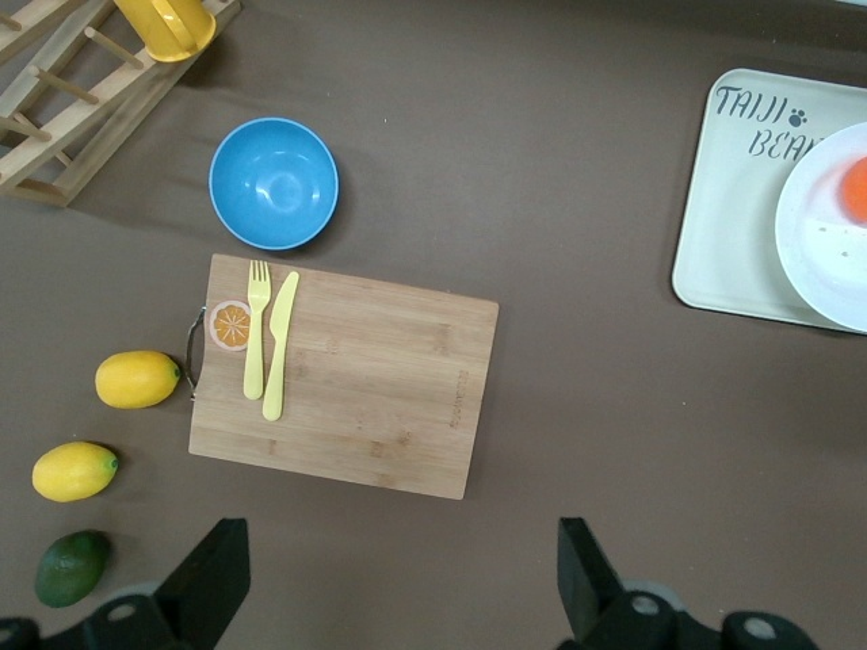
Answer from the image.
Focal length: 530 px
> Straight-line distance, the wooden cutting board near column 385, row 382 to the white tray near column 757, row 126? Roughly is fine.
20 inches.
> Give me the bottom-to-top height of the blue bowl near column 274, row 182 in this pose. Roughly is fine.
2 inches.
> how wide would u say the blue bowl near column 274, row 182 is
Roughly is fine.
5 inches.
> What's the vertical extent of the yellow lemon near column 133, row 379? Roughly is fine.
2 inches.
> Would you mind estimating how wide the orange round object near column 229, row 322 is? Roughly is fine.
2 inches.
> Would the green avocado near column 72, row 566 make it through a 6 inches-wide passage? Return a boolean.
True
